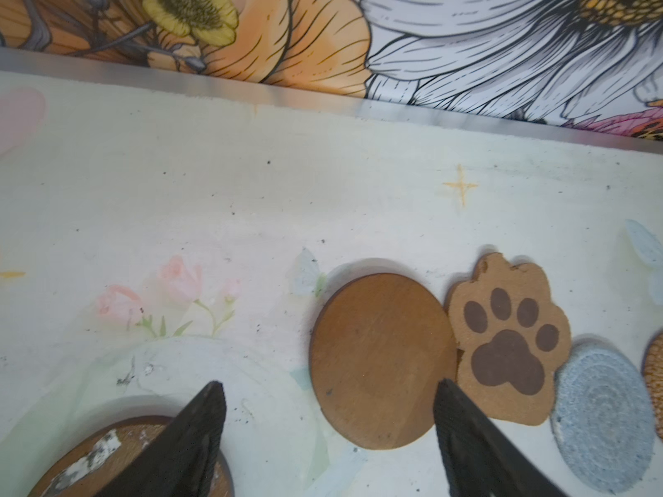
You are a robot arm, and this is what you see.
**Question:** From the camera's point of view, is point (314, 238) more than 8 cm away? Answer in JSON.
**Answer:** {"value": true}

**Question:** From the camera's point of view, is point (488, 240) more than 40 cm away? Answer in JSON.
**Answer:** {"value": false}

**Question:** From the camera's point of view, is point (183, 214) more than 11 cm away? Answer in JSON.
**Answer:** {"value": true}

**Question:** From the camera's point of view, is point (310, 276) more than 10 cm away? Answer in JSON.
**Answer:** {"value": true}

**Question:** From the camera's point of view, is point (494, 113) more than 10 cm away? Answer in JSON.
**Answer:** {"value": true}

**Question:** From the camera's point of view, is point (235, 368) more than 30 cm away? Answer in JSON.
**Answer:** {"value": false}

